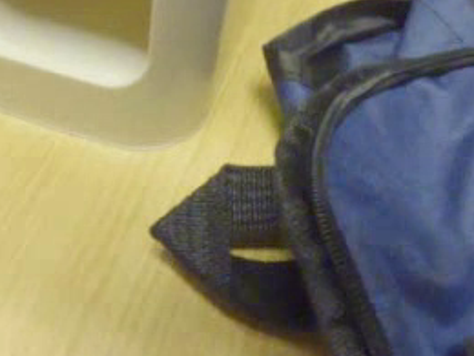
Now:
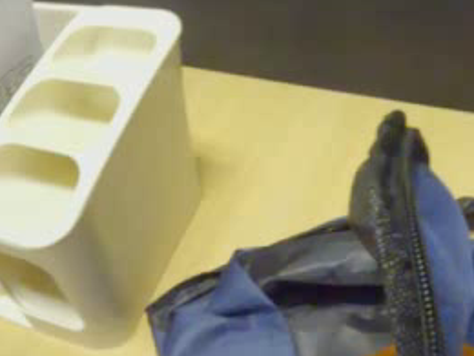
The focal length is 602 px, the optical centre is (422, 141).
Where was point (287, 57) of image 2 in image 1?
out of view
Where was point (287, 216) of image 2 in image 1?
out of view
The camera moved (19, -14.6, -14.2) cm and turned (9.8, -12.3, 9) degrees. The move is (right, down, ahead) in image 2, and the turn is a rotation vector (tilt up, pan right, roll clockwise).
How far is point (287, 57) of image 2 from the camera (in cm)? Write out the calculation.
Match in image 1: out of view, so can't triangulate
Estimated depth ≈ 71.8 cm
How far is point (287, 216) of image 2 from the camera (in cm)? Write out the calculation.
Match in image 1: out of view, so can't triangulate
Estimated depth ≈ 53.5 cm
